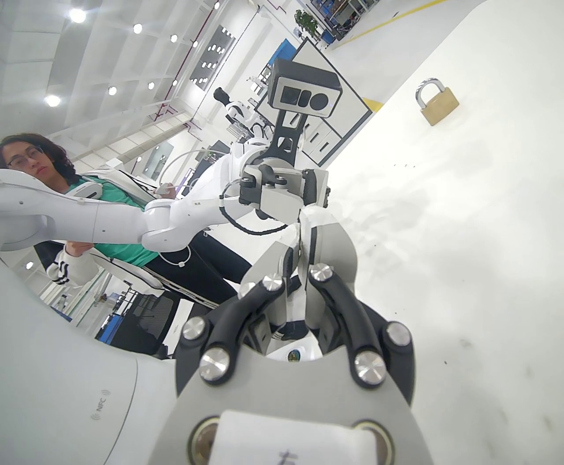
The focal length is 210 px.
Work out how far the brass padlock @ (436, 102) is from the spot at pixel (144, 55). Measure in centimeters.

577.5

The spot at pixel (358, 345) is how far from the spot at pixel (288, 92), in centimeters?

21.4

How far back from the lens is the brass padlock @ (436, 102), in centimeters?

29.6

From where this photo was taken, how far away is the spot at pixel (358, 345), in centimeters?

6.1

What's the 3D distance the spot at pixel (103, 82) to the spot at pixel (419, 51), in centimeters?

495.0

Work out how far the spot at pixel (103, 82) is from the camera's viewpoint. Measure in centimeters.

356.2

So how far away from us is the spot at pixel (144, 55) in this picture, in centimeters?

402.9

